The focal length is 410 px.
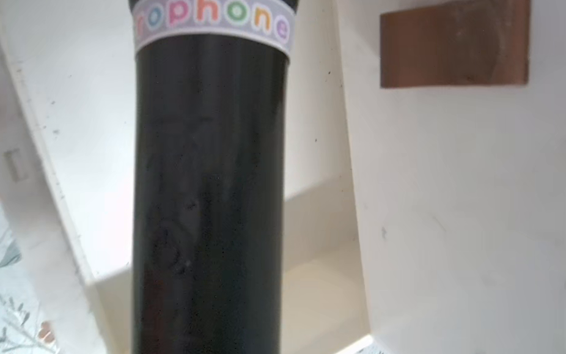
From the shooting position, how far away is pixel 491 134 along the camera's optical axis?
119mm

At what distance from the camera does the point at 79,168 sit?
17.7 centimetres

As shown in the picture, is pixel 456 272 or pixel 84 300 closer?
pixel 84 300

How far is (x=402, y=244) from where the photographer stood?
0.521 feet

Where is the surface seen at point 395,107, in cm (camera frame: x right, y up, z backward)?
(3.5, 2.1, -14.3)

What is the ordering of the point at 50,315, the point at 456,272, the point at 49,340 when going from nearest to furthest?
the point at 50,315 < the point at 456,272 < the point at 49,340

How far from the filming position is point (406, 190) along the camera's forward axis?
0.491 feet

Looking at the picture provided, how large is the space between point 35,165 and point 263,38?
7.6 centimetres

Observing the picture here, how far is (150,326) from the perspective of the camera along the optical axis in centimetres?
7.4

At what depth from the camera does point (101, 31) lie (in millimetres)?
170

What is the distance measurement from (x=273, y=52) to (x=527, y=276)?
0.09 metres

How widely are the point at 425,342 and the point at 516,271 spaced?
0.05 metres

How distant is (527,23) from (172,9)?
0.08 metres

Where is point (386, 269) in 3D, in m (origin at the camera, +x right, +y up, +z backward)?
(0.039, -0.034, -0.170)

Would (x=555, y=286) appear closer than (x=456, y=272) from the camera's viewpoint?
Yes

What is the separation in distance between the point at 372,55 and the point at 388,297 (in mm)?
90

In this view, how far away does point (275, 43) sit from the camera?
78 mm

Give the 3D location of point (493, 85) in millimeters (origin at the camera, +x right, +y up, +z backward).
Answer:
(50, 21, -111)

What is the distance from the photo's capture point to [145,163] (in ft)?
0.24

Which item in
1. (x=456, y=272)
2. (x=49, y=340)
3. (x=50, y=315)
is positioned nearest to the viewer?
(x=50, y=315)

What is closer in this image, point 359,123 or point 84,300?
point 84,300

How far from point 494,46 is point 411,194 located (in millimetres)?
53

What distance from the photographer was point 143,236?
74mm
